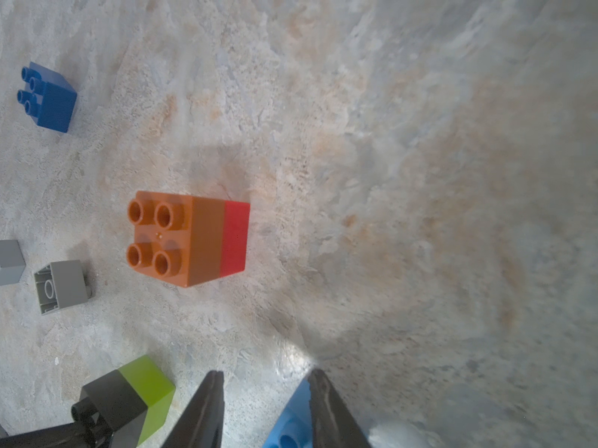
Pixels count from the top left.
i need the depth for the blue brick seen at x=50, y=96
[A] 50 millimeters
[B] 166 millimeters
[C] 27 millimeters
[D] 91 millimeters
Answer:
B
i need the depth for the red brick seen at x=235, y=237
[A] 26 millimeters
[B] 13 millimeters
[C] 112 millimeters
[D] 54 millimeters
Answer:
C
i need the depth for the surface at x=257, y=372
[A] 75 millimeters
[B] 121 millimeters
Answer:
B
i need the depth for the surface at x=200, y=177
[A] 270 millimeters
[B] 133 millimeters
Answer:
B
i need the depth for the orange brick seen at x=164, y=237
[A] 92 millimeters
[B] 51 millimeters
[C] 29 millimeters
Answer:
A
i need the depth for the surface at x=150, y=203
[A] 189 millimeters
[B] 21 millimeters
[C] 91 millimeters
[D] 43 millimeters
Answer:
C
Determine the distance from the blue brick seen at x=50, y=96 to the orange brick seen at x=164, y=237.
[A] 178 millimeters
[B] 38 millimeters
[C] 82 millimeters
[D] 387 millimeters
Answer:
A
How far is the surface at x=394, y=243 from where the picture was taken?
[A] 99 millimeters
[B] 205 millimeters
Answer:
A
